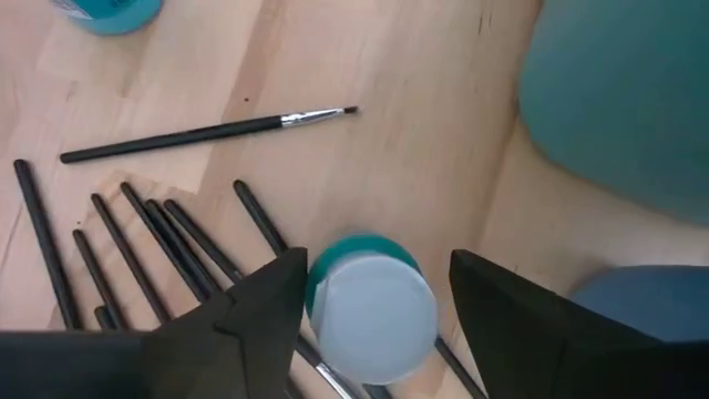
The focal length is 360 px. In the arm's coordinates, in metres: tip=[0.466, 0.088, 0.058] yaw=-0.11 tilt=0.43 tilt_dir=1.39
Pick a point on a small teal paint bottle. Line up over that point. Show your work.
Small teal paint bottle: at (371, 308)
Where the gripper would land: (386, 263)
Offset right in the image ≈ -0.007 m
Offset up in the image ≈ -0.006 m
Image right, in the arm's axes = (cos(yaw), sin(yaw)) = (cos(-0.11), sin(-0.11)) = (0.994, -0.110)
Image up, in the arm's axes = (-sin(yaw), cos(yaw)) = (0.110, 0.994)
Move = offset right × image right + offset up × image up = -0.007 × (0.994, -0.110) + (-0.006) × (0.110, 0.994) = (-0.008, -0.005) m
New position = tip + move = (0.466, 0.088) + (-0.008, -0.005) = (0.458, 0.083) m
Length of the move = √((-0.008)² + (-0.005)²) = 0.009 m
Lined up before moving (within 0.02 m)? 0.009 < 0.02, so yes
